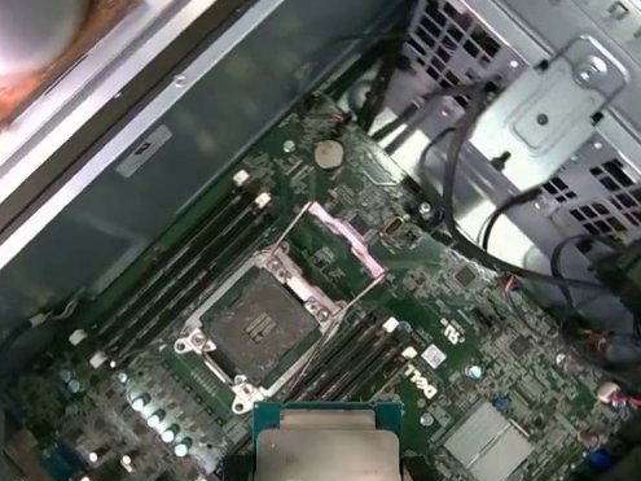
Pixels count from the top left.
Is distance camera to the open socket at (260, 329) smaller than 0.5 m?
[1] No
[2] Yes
2
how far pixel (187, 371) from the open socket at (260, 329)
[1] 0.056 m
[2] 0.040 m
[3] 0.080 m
1
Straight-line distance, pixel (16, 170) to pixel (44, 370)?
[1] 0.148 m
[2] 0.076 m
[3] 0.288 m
1
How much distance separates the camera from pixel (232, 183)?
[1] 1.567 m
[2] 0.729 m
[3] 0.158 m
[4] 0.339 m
4
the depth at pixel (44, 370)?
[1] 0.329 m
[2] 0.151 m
1
